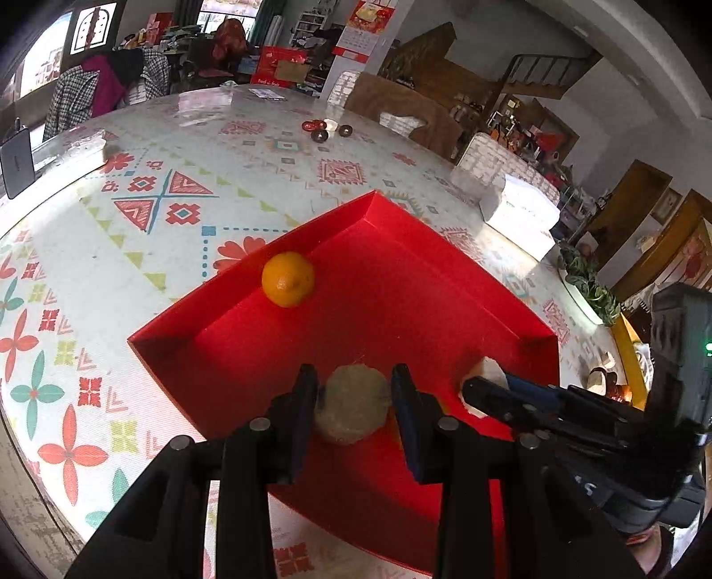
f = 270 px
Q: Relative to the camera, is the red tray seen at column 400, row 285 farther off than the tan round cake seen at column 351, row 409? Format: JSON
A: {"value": true}
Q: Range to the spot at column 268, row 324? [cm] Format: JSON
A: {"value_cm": 15.5}
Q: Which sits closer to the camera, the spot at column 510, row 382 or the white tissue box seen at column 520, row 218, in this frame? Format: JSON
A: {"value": "spot at column 510, row 382"}
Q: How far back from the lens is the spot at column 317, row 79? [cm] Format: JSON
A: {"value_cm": 197.3}
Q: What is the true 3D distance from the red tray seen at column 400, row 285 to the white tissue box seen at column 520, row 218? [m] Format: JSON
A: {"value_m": 0.315}
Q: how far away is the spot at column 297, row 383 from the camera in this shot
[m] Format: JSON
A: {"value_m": 0.101}
